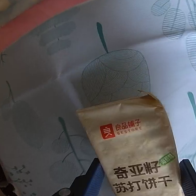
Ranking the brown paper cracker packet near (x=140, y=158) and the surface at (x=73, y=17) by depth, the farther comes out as the surface at (x=73, y=17).
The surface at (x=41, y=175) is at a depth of 14.9 centimetres.
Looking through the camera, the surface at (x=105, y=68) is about 13.1 centimetres away.
